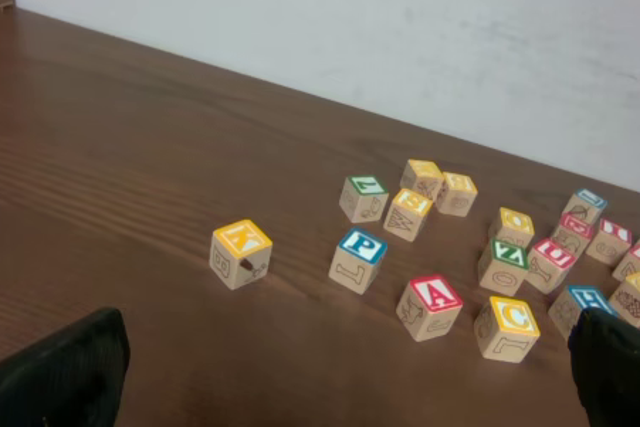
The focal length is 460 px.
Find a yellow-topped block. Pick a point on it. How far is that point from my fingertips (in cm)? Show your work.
Where the fingertips would meet: at (340, 335), depth ≈ 9.5 cm
Yellow-topped block: at (510, 325), depth ≈ 30.4 cm
Forward = object depth - fingertip depth = 30.4 - 9.5 = 20.9 cm
Right of the fingertips ≈ 11.0 cm
Down from the fingertips ≈ 6.8 cm
Total distance = √(forward² + right² + down²) = √(20.9² + 11.0² + 6.8²) = 24.6 cm
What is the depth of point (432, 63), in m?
0.58
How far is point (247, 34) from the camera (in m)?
0.61
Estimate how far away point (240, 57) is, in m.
0.62
